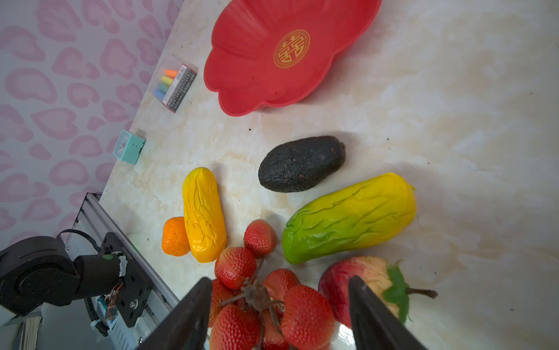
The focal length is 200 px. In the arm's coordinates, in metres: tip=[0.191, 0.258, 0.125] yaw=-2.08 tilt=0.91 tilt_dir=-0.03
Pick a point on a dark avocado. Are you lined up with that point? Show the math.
Dark avocado: pixel (297, 164)
Going straight down, the gripper lands at: (329, 267)
Offset right in the image ≈ -0.018 m
Offset up in the image ≈ 0.086 m
Image right, in the arm's axes = (cos(yaw), sin(yaw)) = (cos(-2.08), sin(-2.08)) = (-0.487, -0.873)
Image up, in the arm's axes = (-sin(yaw), cos(yaw)) = (0.873, -0.487)
Move = offset right × image right + offset up × image up = -0.018 × (-0.487, -0.873) + 0.086 × (0.873, -0.487) = (0.084, -0.026) m
Target = tip + move = (0.191, 0.258) + (0.084, -0.026) = (0.275, 0.232) m
Distance to move = √(0.084² + (-0.026)²) = 0.088 m
Lined up (within 0.02 m)? 0.088 ≥ 0.02, so no
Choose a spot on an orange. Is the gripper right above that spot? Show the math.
Orange: pixel (175, 246)
Going straight down, the gripper lands at: (329, 267)
Offset right in the image ≈ -0.203 m
Offset up in the image ≈ 0.016 m
Image right, in the arm's axes = (cos(yaw), sin(yaw)) = (cos(-2.08), sin(-2.08)) = (-0.487, -0.873)
Image up, in the arm's axes = (-sin(yaw), cos(yaw)) = (0.873, -0.487)
Move = offset right × image right + offset up × image up = -0.203 × (-0.487, -0.873) + 0.016 × (0.873, -0.487) = (0.113, 0.169) m
Target = tip + move = (0.191, 0.258) + (0.113, 0.169) = (0.304, 0.427) m
Distance to move = √(0.113² + 0.169²) = 0.203 m
Lined up (within 0.02 m)? 0.203 ≥ 0.02, so no
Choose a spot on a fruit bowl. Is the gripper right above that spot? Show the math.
Fruit bowl: pixel (278, 41)
Going straight down, the gripper lands at: (329, 267)
Offset right in the image ≈ -0.060 m
Offset up in the image ≈ 0.300 m
Image right, in the arm's axes = (cos(yaw), sin(yaw)) = (cos(-2.08), sin(-2.08)) = (-0.487, -0.873)
Image up, in the arm's axes = (-sin(yaw), cos(yaw)) = (0.873, -0.487)
Move = offset right × image right + offset up × image up = -0.060 × (-0.487, -0.873) + 0.300 × (0.873, -0.487) = (0.291, -0.094) m
Target = tip + move = (0.191, 0.258) + (0.291, -0.094) = (0.482, 0.164) m
Distance to move = √(0.291² + (-0.094)²) = 0.306 m
Lined up (within 0.02 m)? 0.306 ≥ 0.02, so no
